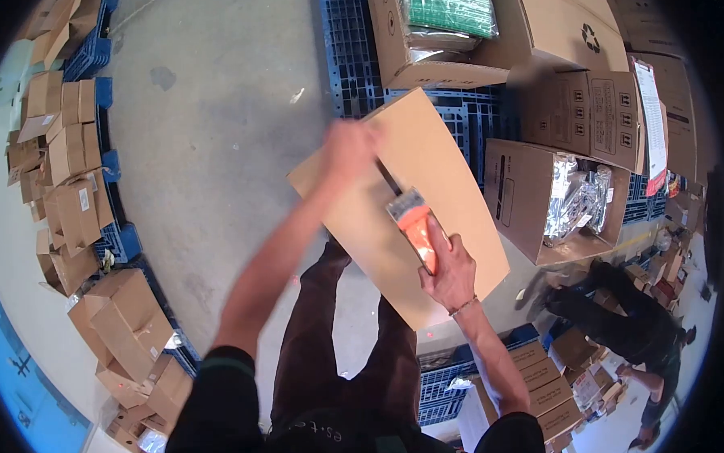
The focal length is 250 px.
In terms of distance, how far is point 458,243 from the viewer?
374 millimetres

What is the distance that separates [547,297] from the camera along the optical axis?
117.0 cm

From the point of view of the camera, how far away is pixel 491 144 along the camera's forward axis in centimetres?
78.2

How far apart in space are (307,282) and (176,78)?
3.751 ft

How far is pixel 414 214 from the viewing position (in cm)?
36.5

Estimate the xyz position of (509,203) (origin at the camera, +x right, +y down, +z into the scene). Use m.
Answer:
(0.478, -0.076, 0.701)

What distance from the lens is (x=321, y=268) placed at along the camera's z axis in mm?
814

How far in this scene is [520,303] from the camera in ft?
4.43

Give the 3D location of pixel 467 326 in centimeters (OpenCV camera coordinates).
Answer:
(17.4, 16.1, 35.7)

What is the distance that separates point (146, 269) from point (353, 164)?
61.92 inches

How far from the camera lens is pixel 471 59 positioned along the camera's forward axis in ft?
2.06

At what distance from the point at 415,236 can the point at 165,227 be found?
4.297 ft

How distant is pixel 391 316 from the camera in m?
0.83

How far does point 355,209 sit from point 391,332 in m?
0.46

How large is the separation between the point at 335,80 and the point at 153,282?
61.91 inches

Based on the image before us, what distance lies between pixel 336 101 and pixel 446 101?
0.48 m

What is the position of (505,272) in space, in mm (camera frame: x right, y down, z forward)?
(380, 118, 569)

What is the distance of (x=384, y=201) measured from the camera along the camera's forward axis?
17.26 inches
